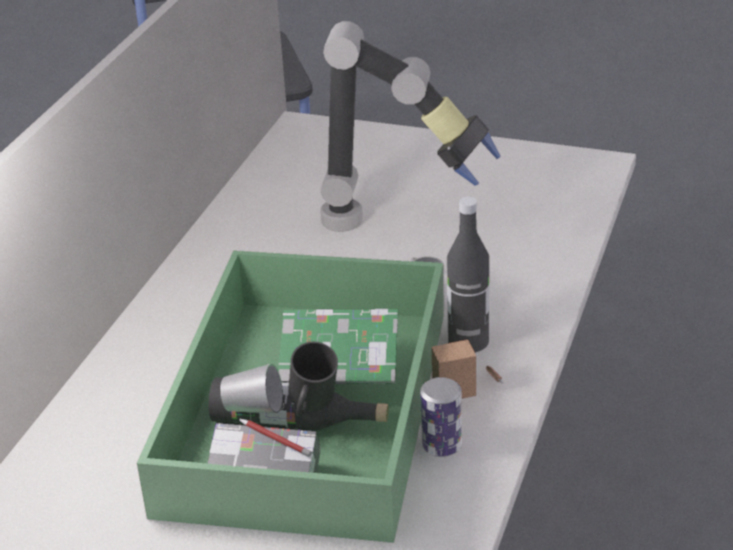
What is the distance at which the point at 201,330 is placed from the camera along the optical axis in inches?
96.39

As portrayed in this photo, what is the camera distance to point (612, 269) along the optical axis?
3.863 meters

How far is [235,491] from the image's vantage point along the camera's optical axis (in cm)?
216.8

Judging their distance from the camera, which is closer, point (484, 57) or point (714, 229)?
point (714, 229)

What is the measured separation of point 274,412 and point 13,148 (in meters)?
0.604

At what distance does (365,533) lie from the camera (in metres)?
2.171

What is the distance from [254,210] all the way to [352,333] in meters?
0.650

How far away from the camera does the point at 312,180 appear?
3.095m

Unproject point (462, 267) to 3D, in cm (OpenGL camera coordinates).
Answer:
(16.7, 1.4, -245.3)

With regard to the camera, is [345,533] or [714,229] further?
[714,229]

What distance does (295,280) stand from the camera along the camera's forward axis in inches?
104.52

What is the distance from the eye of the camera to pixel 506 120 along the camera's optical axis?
15.093ft

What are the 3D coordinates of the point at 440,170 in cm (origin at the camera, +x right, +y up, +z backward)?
(16.3, 23.2, -310.7)

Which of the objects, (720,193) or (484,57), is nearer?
(720,193)

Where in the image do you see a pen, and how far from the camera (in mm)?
[278, 437], 2238 mm

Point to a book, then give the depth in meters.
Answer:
[349, 338], 2.431 meters

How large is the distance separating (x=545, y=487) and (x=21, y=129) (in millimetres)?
2388

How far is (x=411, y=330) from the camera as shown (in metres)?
2.617

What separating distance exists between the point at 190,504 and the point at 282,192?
1014 millimetres
